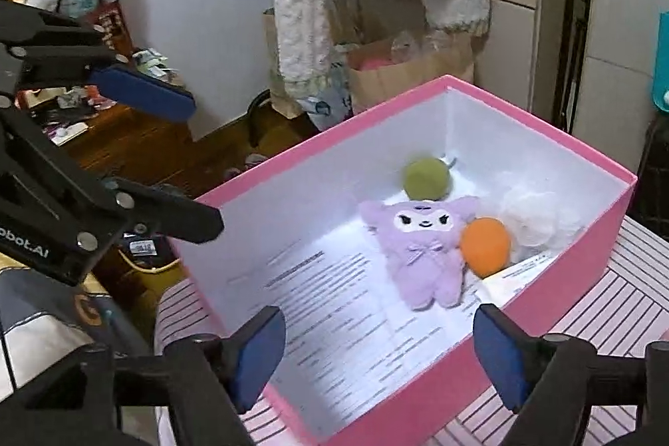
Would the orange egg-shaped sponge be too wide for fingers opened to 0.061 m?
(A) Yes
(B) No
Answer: (B)
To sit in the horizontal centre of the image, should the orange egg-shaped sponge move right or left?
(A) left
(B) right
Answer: (A)
